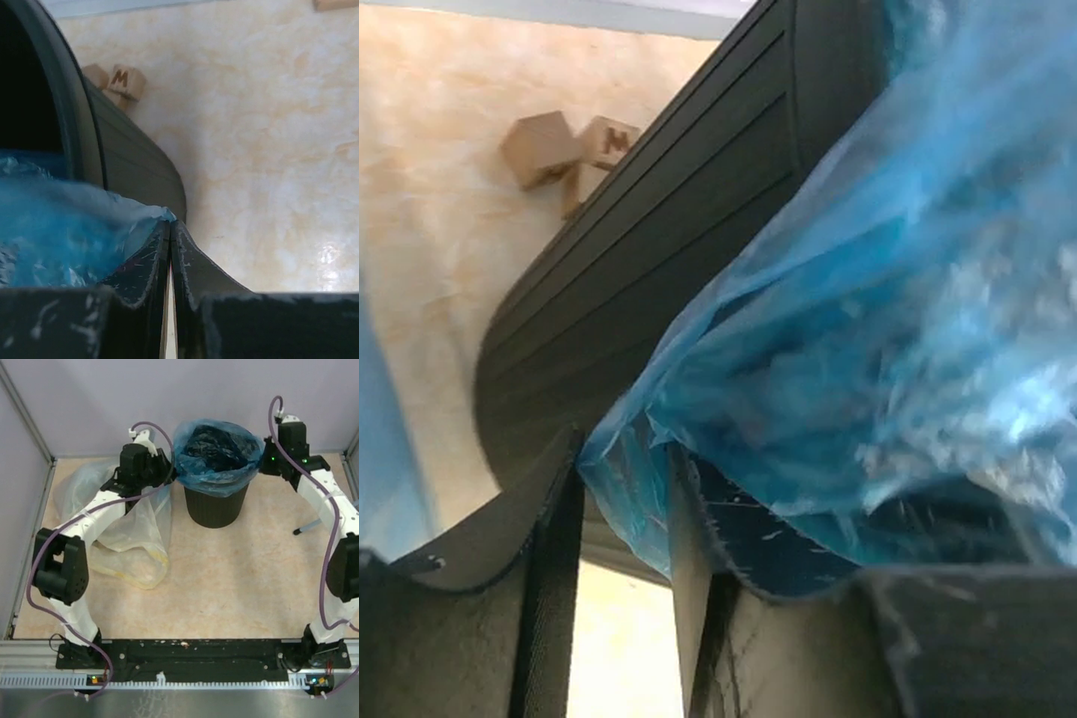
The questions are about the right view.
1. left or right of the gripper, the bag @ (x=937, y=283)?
Right
